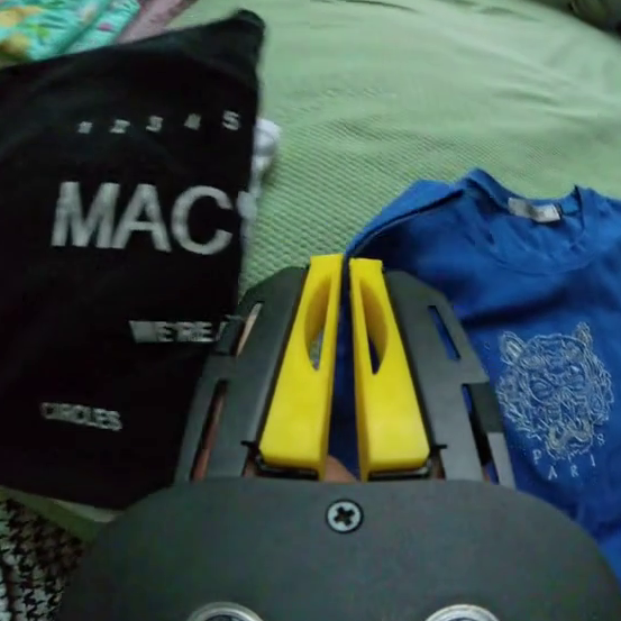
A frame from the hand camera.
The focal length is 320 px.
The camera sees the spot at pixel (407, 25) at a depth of 18 inches.
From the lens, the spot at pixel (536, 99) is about 14 inches away.
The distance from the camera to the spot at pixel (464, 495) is 2 inches.
